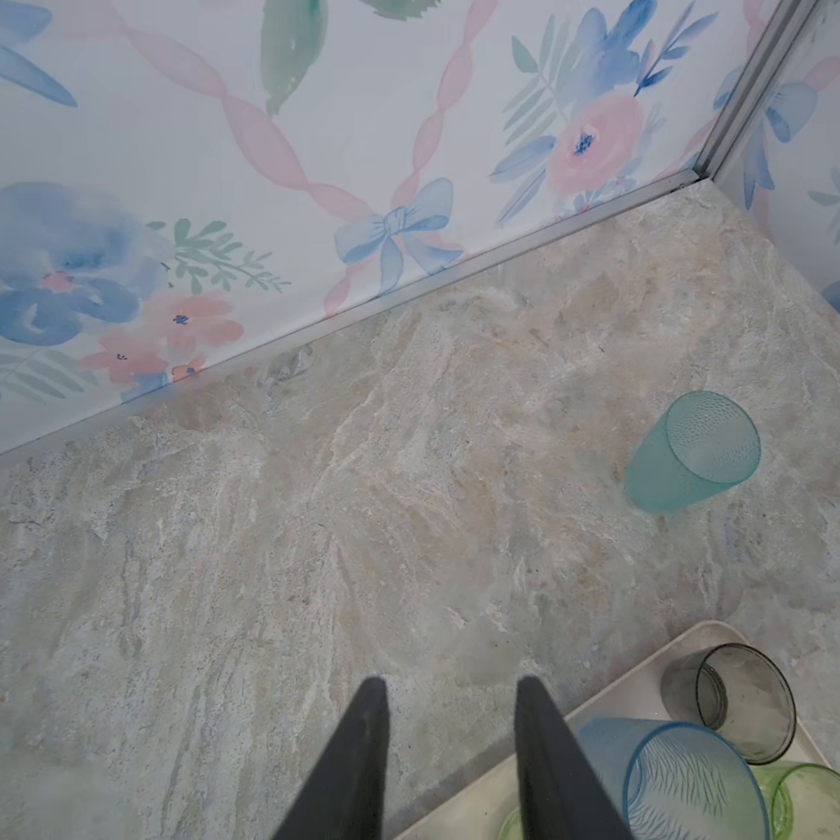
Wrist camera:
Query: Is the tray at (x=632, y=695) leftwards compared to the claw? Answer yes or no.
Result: No.
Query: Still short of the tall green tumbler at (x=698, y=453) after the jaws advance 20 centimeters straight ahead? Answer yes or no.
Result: Yes.
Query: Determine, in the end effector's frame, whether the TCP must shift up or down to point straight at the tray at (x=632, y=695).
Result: It's down in the gripper's frame.
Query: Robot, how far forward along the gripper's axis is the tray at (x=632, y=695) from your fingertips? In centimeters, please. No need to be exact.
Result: Around 21 centimeters to go.
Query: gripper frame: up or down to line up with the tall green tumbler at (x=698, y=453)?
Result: Move down.
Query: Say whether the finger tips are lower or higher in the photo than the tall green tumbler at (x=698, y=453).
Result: In the photo, the finger tips appear lower than the tall green tumbler at (x=698, y=453).
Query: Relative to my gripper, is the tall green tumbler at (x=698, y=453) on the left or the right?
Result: Right for the tall green tumbler at (x=698, y=453).
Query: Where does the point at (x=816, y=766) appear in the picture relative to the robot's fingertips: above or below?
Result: In the picture, the point at (x=816, y=766) is below the robot's fingertips.
